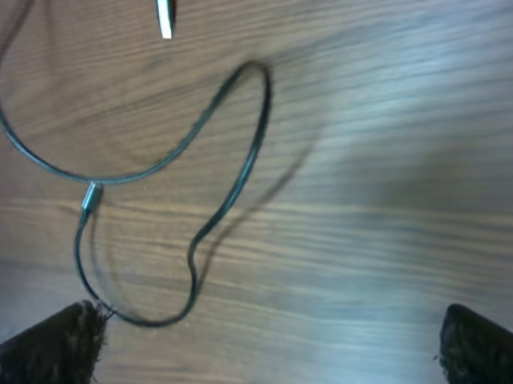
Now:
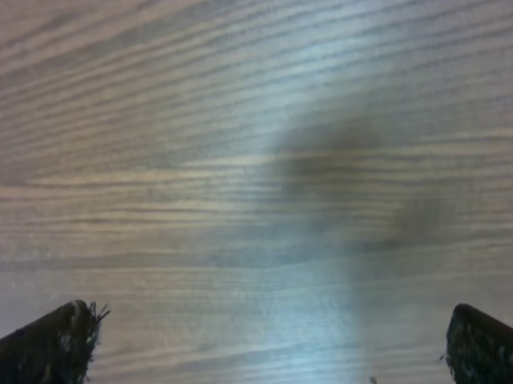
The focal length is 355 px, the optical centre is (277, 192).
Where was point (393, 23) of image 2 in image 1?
[487, 79]
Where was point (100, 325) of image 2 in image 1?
[163, 341]
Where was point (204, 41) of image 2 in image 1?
[280, 89]
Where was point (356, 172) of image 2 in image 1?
[429, 235]
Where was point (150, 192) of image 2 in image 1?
[218, 226]
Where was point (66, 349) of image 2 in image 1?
on the gripper
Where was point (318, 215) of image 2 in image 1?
[382, 274]
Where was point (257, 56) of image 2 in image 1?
[332, 106]
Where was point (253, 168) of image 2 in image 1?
[318, 216]
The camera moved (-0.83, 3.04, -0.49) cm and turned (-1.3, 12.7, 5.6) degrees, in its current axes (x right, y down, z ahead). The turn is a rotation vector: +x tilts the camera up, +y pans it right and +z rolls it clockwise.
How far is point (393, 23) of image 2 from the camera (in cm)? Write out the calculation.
In image 1: (487, 79)
Lens distortion: small
Without the rotation = (487, 79) rotated by (1.3, -12.7, -5.6) degrees = (382, 66)
Parallax in y = 66 - 23 = 43 px
Pixels from centre = 66 - 192 = -126 px
Depth = (focal length * move down - pixels from centre * move ahead) / parallax = (355 * 3.04 - (-126) * (-0.49)) / 43 = (1079.2 - 61.74) / 43 = 1017.46 / 43 = 23.7 cm
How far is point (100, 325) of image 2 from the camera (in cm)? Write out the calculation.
In image 1: (163, 341)
Lens distortion: small
Without the rotation = (163, 341) rotated by (1.3, -12.7, -5.6) degrees = (87, 361)
Parallax in y = 361 - 325 = 36 px
Pixels from centre = 361 - 192 = 169 px
Depth = (focal length * move down - pixels from centre * move ahead) / parallax = (355 * 3.04 - 169 * (-0.49)) / 36 = (1079.2 - (-82.81)) / 36 = 1162.01 / 36 = 32.3 cm
